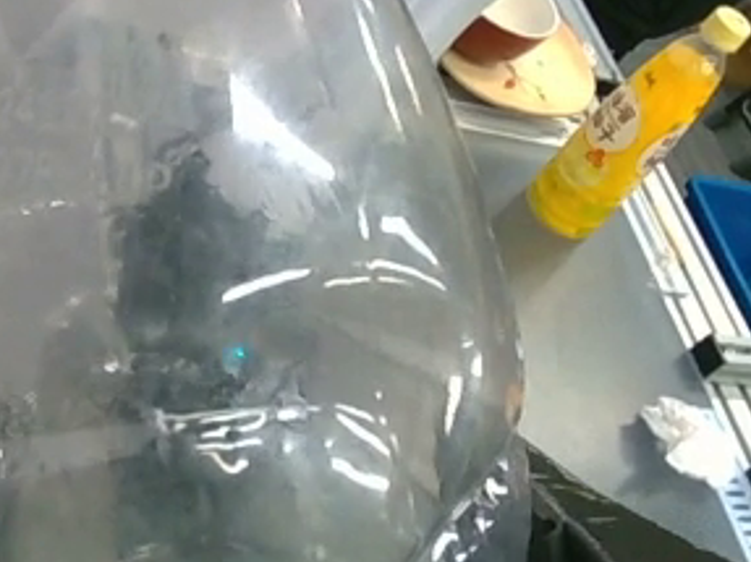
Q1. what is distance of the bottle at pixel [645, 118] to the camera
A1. 31 in

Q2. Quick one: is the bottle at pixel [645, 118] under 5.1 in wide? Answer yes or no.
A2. yes

